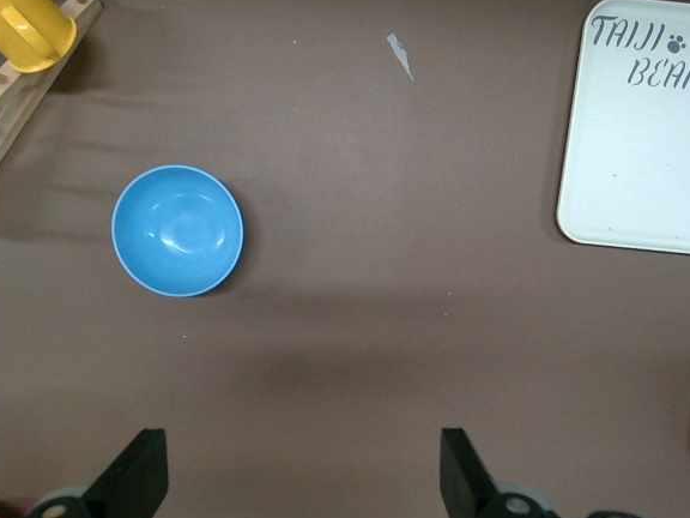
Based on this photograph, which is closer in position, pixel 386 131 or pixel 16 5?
pixel 16 5

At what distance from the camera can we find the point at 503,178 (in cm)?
52.4

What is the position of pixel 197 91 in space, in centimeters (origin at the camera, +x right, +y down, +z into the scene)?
(-16.2, -18.4, 50.5)

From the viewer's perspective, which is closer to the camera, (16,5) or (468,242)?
(16,5)

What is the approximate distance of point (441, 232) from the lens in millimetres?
529

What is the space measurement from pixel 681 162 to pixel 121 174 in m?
0.63

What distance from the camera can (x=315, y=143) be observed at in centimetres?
51.5

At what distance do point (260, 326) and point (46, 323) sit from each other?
0.820 ft

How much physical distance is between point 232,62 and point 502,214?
13.48 inches

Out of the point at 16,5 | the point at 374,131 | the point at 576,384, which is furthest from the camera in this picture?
the point at 576,384

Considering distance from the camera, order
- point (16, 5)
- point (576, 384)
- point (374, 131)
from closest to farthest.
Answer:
point (16, 5) < point (374, 131) < point (576, 384)

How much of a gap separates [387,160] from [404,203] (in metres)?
0.05

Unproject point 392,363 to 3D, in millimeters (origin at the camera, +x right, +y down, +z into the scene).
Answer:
(55, 122, 542)

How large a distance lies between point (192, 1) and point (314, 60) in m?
0.14

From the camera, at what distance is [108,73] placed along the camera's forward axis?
0.50 meters

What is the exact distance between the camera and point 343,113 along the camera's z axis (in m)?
0.51

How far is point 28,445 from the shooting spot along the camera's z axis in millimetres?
541

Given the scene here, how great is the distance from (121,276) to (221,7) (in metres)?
0.32

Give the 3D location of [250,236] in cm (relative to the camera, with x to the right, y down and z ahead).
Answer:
(-10.6, -2.5, 52.3)

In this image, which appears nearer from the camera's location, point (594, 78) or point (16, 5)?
point (16, 5)

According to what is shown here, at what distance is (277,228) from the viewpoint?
52.3 cm

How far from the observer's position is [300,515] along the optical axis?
55.8cm

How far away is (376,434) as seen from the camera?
0.55 meters
